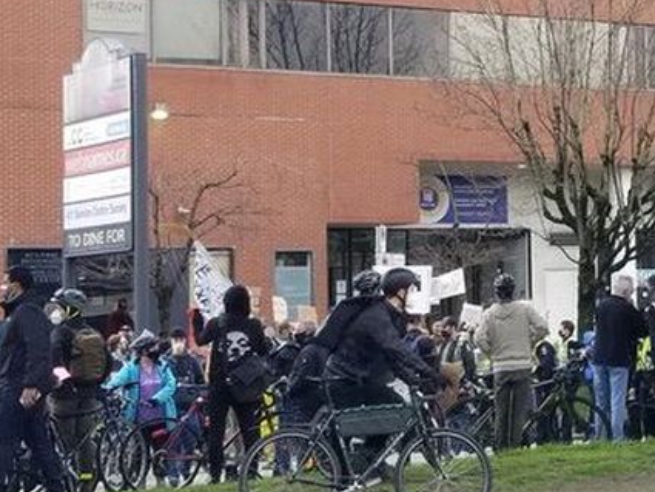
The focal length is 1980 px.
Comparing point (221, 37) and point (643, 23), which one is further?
point (221, 37)

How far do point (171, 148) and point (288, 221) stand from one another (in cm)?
322

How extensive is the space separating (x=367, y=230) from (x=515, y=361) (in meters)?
25.1

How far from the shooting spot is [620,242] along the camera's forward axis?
34.7 m

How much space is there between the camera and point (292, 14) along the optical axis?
44.5 metres

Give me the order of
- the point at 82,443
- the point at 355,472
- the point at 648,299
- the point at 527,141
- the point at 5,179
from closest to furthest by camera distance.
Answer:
the point at 355,472, the point at 82,443, the point at 648,299, the point at 527,141, the point at 5,179

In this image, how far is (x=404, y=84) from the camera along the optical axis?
45.1 m

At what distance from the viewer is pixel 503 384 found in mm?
20299

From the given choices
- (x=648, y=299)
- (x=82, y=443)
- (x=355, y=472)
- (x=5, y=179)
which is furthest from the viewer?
(x=5, y=179)

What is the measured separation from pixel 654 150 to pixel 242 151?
10690mm

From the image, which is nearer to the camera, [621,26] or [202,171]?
[621,26]

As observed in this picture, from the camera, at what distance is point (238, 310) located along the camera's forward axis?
1680 centimetres

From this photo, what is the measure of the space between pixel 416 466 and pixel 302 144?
30104 millimetres

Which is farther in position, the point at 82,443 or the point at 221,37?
the point at 221,37

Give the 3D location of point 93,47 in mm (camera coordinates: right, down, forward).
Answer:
(-3333, -2834, 28311)

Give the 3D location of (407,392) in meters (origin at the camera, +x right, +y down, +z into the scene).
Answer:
(0.60, 1.09, 14.82)

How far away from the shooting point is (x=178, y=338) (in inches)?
1009

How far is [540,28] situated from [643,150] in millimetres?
3007

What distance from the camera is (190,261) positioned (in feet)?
91.7

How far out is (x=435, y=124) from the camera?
148 ft

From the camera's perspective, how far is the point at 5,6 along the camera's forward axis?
42031 mm

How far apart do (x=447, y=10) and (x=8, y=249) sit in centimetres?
1132

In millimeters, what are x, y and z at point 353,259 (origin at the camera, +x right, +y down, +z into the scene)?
(599, 315, 45189)
